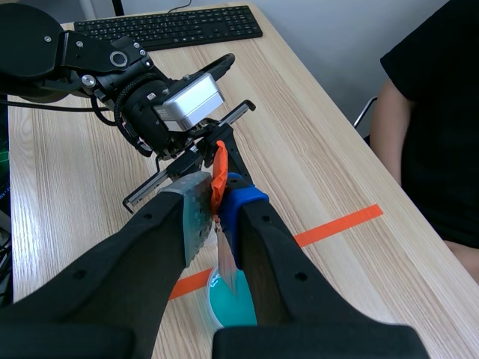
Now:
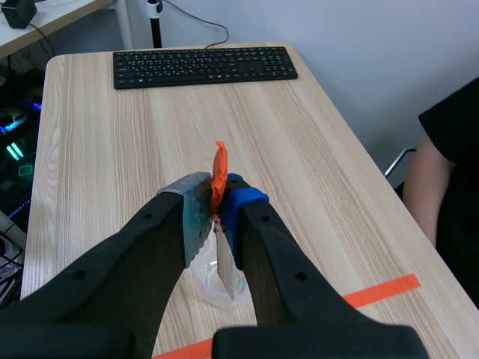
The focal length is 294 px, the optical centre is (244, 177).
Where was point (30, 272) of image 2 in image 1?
[20, 234]
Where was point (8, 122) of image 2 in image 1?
out of view
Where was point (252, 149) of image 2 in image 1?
[222, 106]
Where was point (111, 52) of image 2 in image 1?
[72, 23]
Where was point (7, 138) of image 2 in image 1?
out of view
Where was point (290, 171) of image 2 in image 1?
[259, 123]
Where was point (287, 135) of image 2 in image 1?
[254, 91]
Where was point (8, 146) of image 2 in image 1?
out of view
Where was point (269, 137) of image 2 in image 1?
[237, 93]
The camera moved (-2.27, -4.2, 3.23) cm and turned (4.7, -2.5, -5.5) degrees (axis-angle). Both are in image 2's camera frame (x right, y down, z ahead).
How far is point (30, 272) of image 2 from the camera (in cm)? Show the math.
Match in image 1: (20, 234)
Lens distortion: small
Without the rotation = (20, 234) rotated by (-4.7, 2.5, 5.5) degrees = (31, 236)
Parallax in y = 236 - 272 = -36 px
Pixels from centre = 236 - 177 = 59 px
Depth = (focal length * move down - pixels from centre * move ahead) / parallax = (294 * (-4.2) - 59 * 3.23) / (-36) = (-1234.8 - 190.57) / (-36) = -1425.37 / (-36) = 39.6 cm
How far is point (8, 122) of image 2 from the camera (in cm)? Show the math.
Match in image 1: out of view, so can't triangulate
Depth by eye ≈ 87.2 cm
